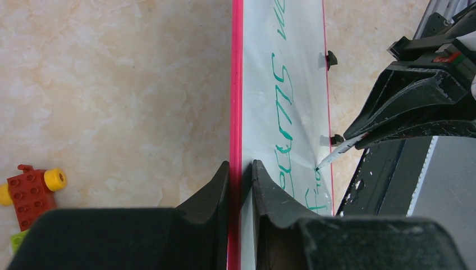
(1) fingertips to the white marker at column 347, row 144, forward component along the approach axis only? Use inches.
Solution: about 3.0 inches
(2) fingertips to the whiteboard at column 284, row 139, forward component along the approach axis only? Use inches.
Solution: about 1.9 inches
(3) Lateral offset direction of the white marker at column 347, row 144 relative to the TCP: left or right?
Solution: right
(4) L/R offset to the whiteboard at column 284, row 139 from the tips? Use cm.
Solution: 3.6 centimeters to the right
